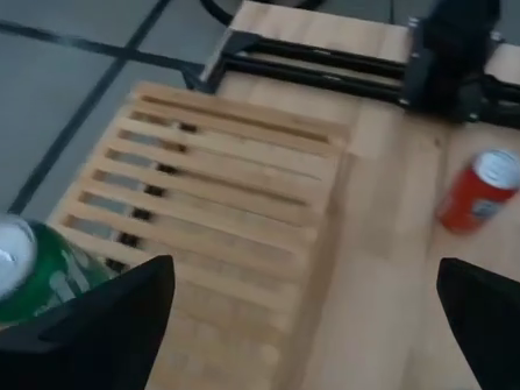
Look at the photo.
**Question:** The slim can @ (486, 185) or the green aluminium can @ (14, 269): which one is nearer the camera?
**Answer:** The green aluminium can

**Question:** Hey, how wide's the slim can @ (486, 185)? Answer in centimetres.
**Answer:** Roughly 6 centimetres

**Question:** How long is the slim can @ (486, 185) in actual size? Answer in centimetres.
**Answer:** Roughly 13 centimetres

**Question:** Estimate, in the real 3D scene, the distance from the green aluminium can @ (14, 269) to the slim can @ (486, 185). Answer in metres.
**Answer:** Roughly 0.43 metres

